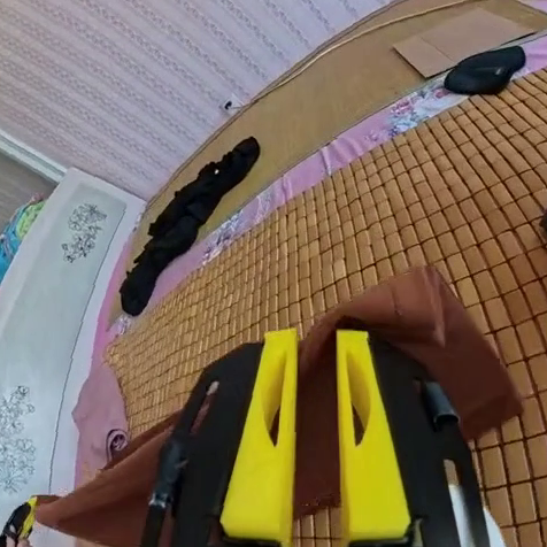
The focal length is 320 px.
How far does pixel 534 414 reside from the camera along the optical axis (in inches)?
8.02

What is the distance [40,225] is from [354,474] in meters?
1.850

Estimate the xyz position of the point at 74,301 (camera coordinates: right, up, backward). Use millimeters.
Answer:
(-938, -96, -1365)

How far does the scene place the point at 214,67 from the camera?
1362mm

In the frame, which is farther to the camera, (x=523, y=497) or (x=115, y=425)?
(x=115, y=425)

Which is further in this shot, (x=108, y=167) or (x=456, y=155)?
(x=108, y=167)

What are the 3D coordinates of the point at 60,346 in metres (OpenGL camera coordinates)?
(-0.941, -0.274, -1.225)

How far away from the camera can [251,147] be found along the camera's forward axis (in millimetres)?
972

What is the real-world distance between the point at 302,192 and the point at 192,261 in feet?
1.361

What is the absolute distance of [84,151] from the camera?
164.7 cm

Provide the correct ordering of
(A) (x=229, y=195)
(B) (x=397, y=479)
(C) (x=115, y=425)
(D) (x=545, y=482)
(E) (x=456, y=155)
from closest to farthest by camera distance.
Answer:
(B) (x=397, y=479), (D) (x=545, y=482), (E) (x=456, y=155), (C) (x=115, y=425), (A) (x=229, y=195)

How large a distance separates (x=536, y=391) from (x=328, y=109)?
80.7cm

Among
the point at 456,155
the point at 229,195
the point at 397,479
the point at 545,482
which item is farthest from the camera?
the point at 229,195

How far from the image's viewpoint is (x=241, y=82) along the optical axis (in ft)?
4.645

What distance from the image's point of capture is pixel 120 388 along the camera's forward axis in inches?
35.87

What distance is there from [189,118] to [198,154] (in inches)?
8.17

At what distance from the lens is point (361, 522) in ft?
0.162

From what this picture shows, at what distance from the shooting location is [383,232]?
0.454 meters

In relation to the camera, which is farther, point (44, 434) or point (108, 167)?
point (108, 167)

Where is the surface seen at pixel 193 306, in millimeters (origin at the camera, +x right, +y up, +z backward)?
(-198, -76, -781)

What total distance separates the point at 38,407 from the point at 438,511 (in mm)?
1472

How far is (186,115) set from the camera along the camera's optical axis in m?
1.546

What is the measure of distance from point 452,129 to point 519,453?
1.579 feet
